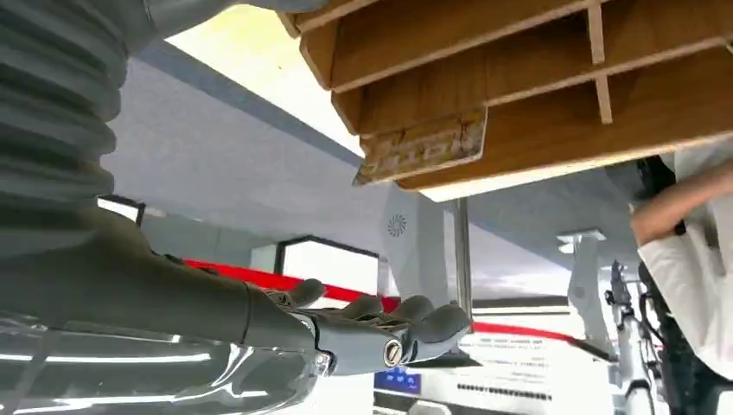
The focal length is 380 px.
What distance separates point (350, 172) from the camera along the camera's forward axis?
2.361 m

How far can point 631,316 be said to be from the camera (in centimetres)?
158.0

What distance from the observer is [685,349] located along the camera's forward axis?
1.509 m

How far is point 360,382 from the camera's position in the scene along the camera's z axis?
385.9cm
